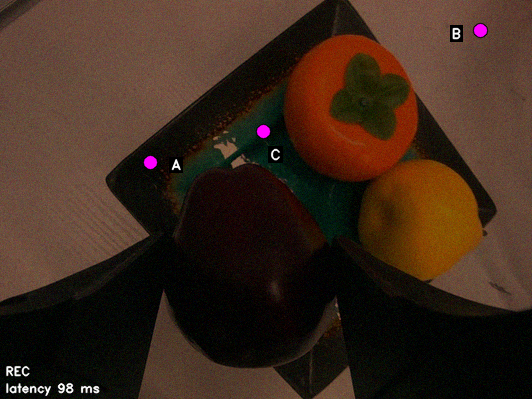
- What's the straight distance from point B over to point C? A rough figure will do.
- 8 inches
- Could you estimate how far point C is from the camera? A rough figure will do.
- 9 inches
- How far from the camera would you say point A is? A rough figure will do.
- 8 inches
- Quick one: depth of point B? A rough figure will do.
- 11 inches
